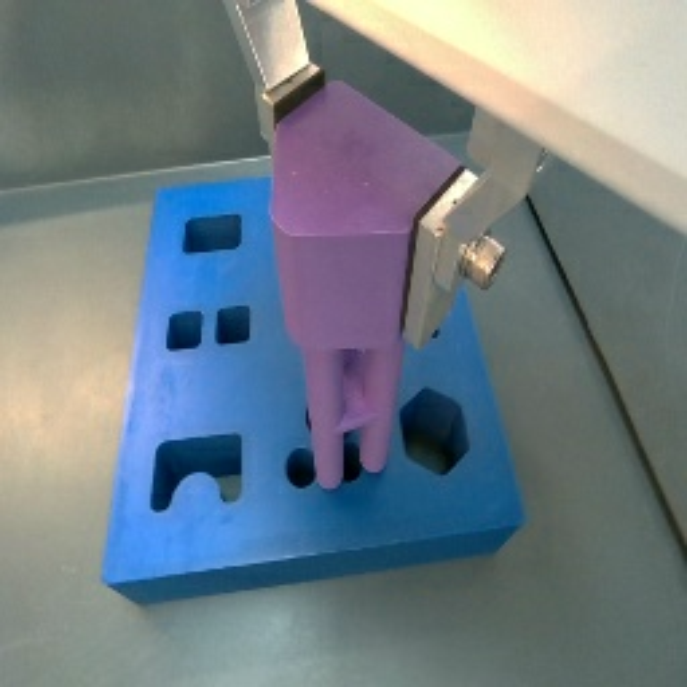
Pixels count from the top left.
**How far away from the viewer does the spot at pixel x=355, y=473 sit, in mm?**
Approx. 264 millimeters.

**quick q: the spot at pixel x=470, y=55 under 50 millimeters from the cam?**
No.

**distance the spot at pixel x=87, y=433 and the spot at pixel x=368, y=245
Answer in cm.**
Approx. 27.6 centimeters.

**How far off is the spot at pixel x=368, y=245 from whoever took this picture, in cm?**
Approx. 11.2 centimeters.

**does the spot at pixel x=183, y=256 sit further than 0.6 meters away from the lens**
No.

